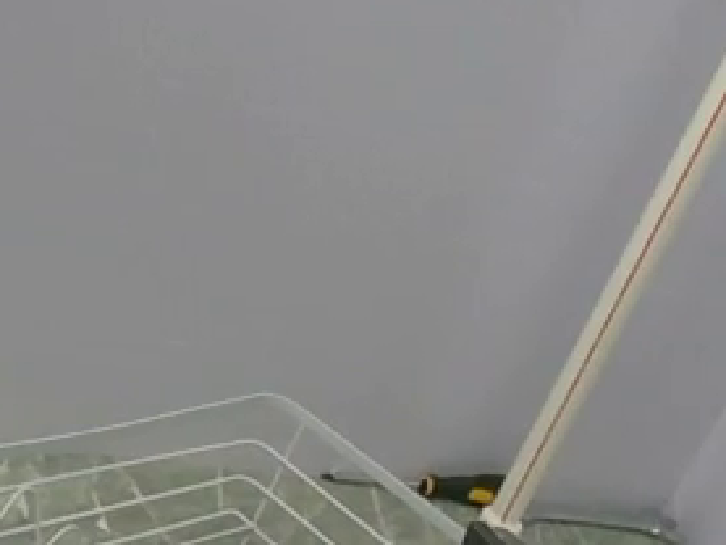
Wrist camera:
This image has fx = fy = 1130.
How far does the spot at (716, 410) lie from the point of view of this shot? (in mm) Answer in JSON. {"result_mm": 1147}
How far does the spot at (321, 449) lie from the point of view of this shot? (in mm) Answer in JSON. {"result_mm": 974}
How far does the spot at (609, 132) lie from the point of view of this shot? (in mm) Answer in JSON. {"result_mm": 942}
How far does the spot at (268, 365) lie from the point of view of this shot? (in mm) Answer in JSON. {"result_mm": 907}
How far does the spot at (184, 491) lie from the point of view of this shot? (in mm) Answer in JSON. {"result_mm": 873}
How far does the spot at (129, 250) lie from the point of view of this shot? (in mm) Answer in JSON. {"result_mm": 812}
